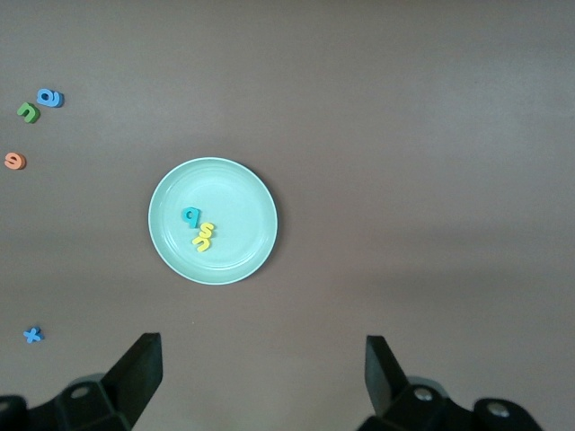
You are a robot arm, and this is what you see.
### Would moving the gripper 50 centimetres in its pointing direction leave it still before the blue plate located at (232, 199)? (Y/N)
N

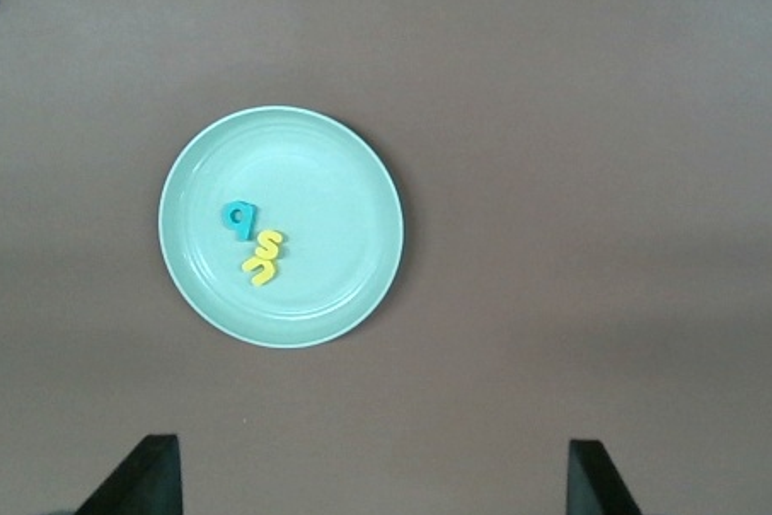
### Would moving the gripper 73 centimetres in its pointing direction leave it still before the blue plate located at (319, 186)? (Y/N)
N

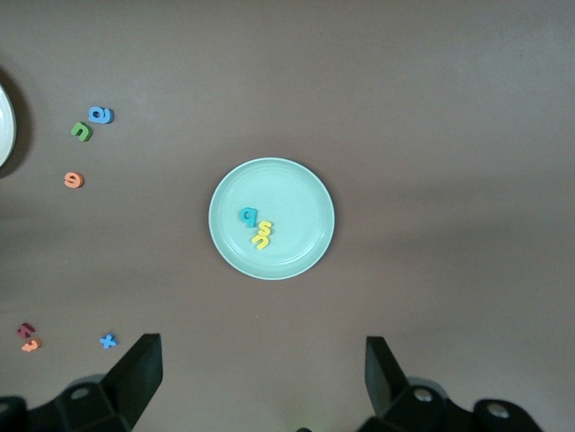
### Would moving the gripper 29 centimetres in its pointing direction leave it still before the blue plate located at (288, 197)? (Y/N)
Y

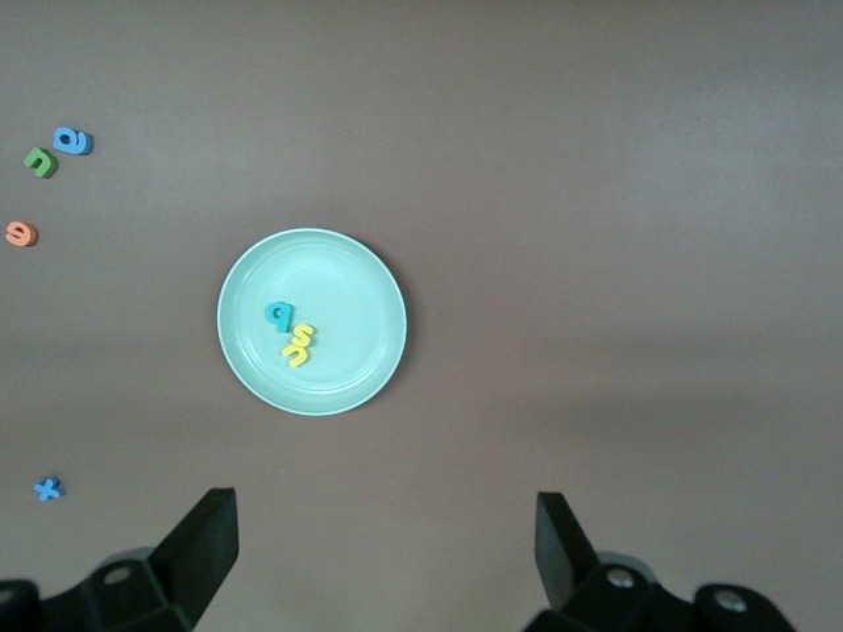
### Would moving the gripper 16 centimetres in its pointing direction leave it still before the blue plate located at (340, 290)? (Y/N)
Y

